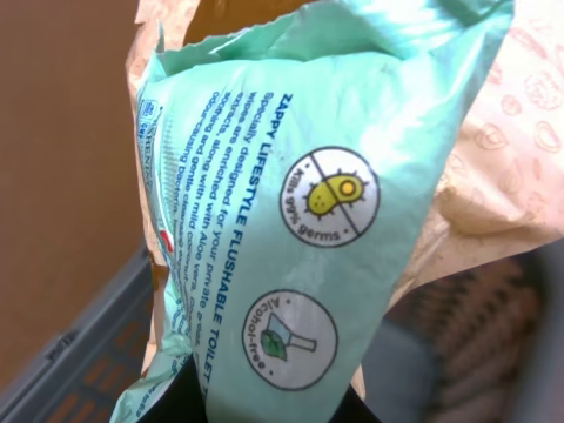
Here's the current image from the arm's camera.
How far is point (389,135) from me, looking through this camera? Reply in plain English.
The camera sees point (389,135) at a depth of 73 millimeters.

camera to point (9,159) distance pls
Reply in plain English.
Point (9,159) lies at roughly 327 millimeters from the camera.

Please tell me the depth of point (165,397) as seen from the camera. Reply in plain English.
The distance between the lens and point (165,397) is 60 millimeters.

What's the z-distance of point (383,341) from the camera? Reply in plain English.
Relative to the camera, point (383,341) sits at a depth of 497 millimeters.

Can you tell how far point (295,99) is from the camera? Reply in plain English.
Point (295,99) is at a depth of 78 millimeters.

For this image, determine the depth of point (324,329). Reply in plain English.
In camera coordinates, point (324,329) has a depth of 73 millimeters.

